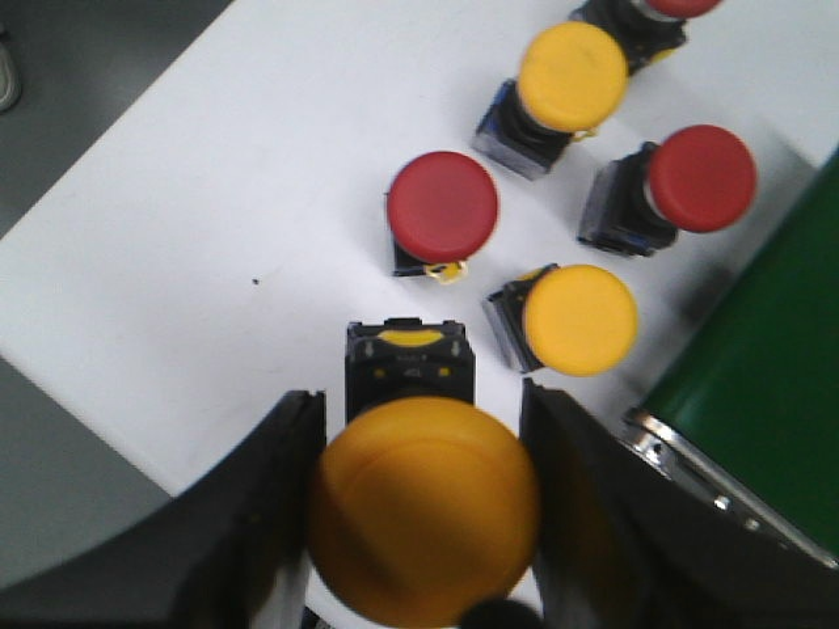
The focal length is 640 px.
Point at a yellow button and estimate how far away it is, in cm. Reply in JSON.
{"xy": [581, 313], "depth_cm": 21.4}
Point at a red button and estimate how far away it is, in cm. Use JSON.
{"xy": [441, 197], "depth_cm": 21.2}
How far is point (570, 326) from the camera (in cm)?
21.3
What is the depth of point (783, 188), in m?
0.306
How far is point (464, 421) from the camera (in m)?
0.106
